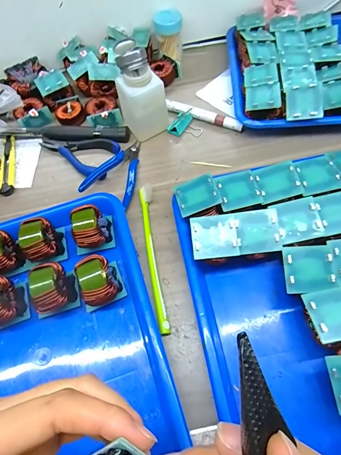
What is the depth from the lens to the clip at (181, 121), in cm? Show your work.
Opposite edges: (191, 108), (173, 135)
Physical span across the view ~ 4.8 cm
Span in the image = sqrt((191 - 173)**2 + (135 - 108)**2) = 32 px
Focal length ~ 290 px
Depth = focal length * physical span / span in the image = 290 * 4.8 / 32 = 43.5 cm
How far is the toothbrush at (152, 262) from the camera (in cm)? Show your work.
Opposite edges: (143, 186), (164, 335)
Physical span across the view ~ 18.0 cm
Span in the image = sqrt((164 - 143)**2 + (335 - 186)**2) = 150 px
Depth = focal length * physical span / span in the image = 290 * 18.0 / 150 = 34.8 cm
